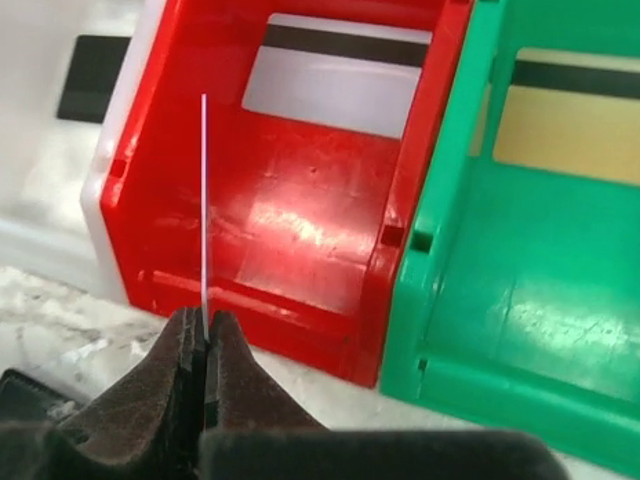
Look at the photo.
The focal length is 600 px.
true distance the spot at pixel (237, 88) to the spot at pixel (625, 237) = 18.5 centimetres
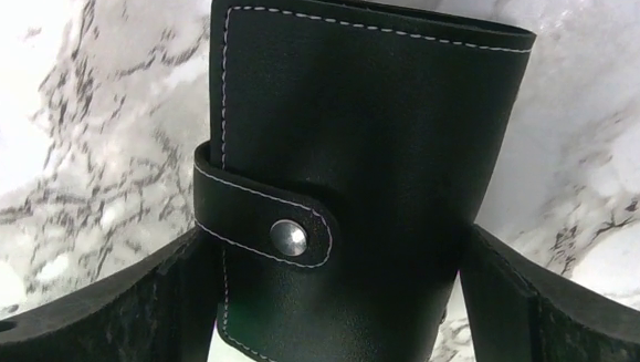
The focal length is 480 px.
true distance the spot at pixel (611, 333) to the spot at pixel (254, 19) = 8.9 centimetres
